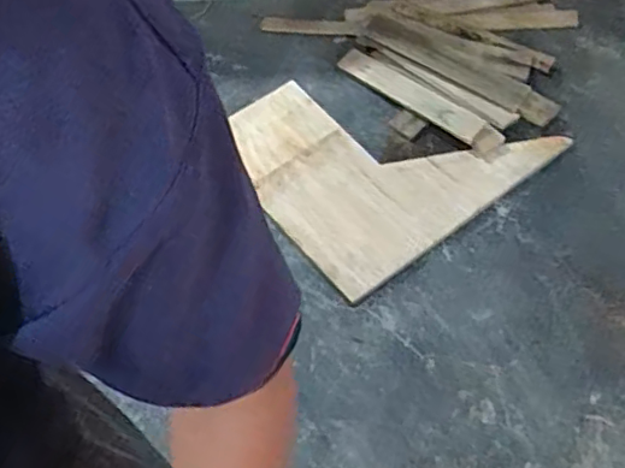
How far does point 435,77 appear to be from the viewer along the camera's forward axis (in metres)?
1.61

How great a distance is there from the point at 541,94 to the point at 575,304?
0.49 metres

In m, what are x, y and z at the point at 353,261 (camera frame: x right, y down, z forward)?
(0.087, 0.058, 1.428)

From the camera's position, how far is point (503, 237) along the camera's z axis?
4.661 ft

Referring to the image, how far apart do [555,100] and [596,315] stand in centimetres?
50.9

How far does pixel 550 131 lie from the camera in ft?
4.85

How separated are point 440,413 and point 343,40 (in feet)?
3.21

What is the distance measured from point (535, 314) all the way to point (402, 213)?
1.136 ft

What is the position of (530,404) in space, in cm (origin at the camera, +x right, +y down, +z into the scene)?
(40.2, 31.4, 124.4)

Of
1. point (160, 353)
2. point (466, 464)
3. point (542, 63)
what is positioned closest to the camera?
point (160, 353)

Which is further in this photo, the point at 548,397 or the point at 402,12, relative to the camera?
the point at 402,12

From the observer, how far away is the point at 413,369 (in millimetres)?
1309

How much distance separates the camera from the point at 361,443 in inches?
48.90

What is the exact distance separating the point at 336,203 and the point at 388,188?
0.395ft

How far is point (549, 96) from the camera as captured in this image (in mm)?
1512

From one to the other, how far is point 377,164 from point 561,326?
531 mm

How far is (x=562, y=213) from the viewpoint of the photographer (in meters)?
1.43

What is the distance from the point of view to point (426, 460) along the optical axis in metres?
1.22

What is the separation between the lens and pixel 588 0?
1600 mm

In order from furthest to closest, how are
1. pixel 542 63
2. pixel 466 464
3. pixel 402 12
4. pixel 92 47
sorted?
1. pixel 402 12
2. pixel 542 63
3. pixel 466 464
4. pixel 92 47

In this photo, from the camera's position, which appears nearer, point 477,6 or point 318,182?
point 318,182

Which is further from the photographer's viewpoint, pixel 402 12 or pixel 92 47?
pixel 402 12

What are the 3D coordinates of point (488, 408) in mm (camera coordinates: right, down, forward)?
(325, 322, 1250)
